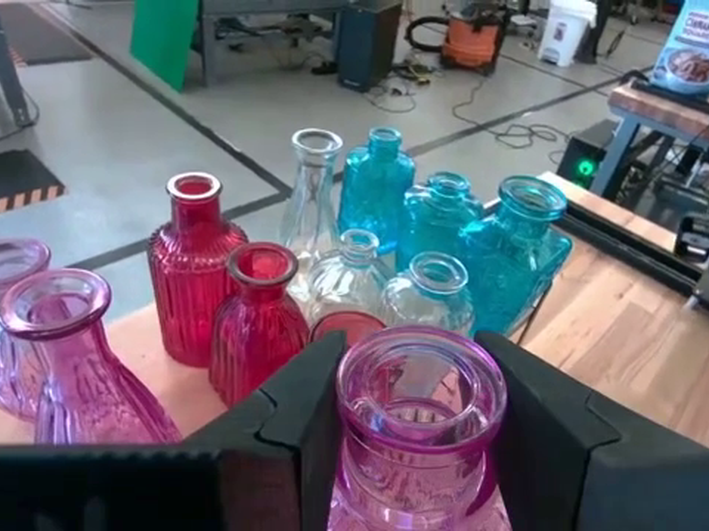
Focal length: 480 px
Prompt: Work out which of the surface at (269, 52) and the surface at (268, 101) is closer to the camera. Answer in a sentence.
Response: Of the surface at (269, 52) and the surface at (268, 101), the one in front from the camera's view is the surface at (268, 101).

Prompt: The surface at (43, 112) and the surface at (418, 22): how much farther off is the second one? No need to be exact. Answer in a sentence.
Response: The distance from the camera to the surface at (418, 22) exceeds that to the surface at (43, 112) by 188 cm.

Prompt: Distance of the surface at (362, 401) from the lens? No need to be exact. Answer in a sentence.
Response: The surface at (362, 401) appears at a camera distance of 9 cm.

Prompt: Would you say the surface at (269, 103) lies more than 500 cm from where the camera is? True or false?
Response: false

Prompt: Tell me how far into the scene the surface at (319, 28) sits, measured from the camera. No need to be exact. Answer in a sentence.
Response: The surface at (319, 28) appears at a camera distance of 401 cm.

